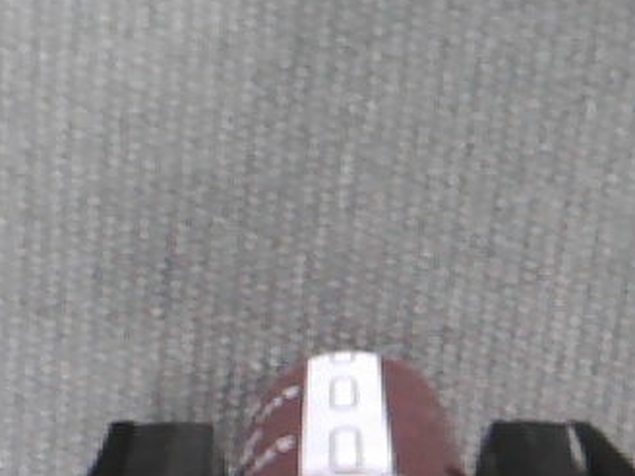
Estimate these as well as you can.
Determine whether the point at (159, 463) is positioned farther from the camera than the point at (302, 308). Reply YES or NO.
NO

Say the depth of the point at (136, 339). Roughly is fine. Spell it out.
five inches

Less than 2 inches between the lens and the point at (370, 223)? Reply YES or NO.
NO

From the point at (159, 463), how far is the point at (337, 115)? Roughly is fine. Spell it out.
two inches

